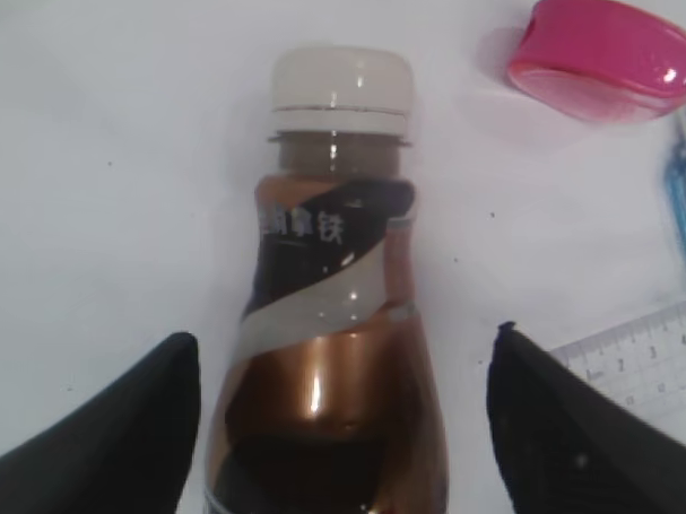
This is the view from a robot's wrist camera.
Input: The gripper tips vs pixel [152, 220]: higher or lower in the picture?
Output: lower
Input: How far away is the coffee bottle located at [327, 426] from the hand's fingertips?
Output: 1.4 centimeters
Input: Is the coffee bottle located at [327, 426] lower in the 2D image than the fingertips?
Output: yes
